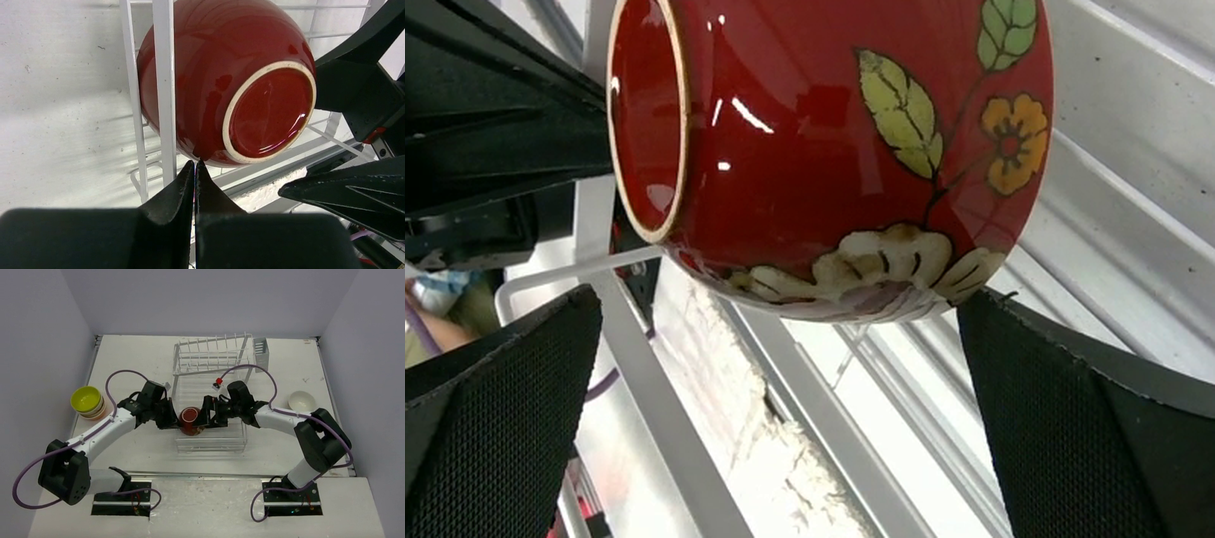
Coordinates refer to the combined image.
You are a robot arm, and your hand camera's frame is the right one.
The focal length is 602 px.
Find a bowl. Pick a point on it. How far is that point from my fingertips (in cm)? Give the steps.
Where the fingertips would meet: pixel (780, 280), depth ≈ 14.9 cm
Bowl: pixel (850, 78), depth ≈ 9.4 cm
Ahead = object depth − fingertip depth = 9.4 − 14.9 = -5.5 cm
Right of the fingertips ≈ 1.2 cm
Down from the fingertips ≈ -3.8 cm
Total distance = √(ahead² + right² + down²) = √((-5.5)² + 1.2² + (-3.8)²) = 6.8 cm
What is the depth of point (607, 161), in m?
0.174
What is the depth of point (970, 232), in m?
0.108
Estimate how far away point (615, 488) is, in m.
0.640
